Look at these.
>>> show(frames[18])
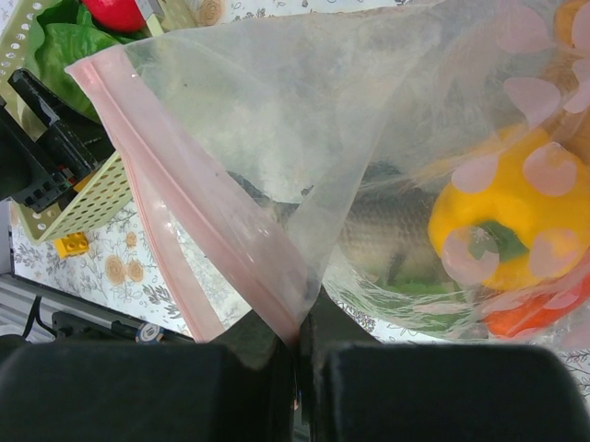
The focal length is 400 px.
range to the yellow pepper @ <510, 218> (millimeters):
193
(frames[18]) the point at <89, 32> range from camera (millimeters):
378
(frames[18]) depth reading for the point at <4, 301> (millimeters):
678
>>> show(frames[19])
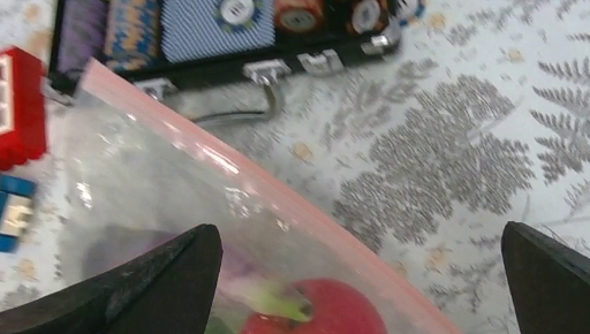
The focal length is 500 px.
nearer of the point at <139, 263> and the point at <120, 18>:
point at <139, 263>
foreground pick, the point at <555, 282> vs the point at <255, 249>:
point at <555, 282>
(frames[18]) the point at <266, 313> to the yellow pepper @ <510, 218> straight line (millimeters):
150
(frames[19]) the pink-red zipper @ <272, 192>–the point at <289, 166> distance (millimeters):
136
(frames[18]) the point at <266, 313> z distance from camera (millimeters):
96
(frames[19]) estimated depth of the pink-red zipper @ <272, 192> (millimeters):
254
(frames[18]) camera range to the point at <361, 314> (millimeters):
345
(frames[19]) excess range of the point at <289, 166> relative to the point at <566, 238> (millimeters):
83
